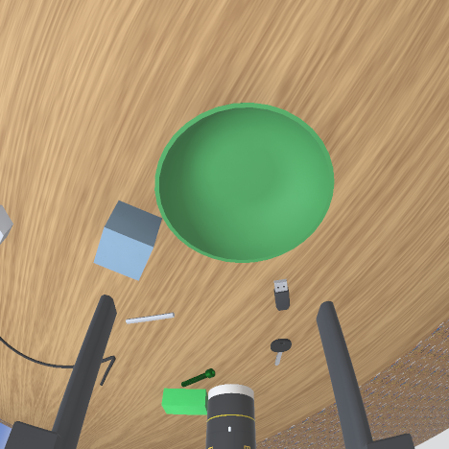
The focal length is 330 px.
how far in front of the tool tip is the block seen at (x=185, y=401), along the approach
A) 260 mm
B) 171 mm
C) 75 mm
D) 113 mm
D)
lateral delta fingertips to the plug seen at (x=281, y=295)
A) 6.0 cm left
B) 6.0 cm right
B)
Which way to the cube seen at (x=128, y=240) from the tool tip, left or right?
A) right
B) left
B)
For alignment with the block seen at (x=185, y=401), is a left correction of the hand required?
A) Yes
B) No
A)
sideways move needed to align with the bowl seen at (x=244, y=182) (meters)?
0.018 m right
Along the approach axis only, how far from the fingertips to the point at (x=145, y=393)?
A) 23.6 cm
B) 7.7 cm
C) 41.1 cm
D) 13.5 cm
D)
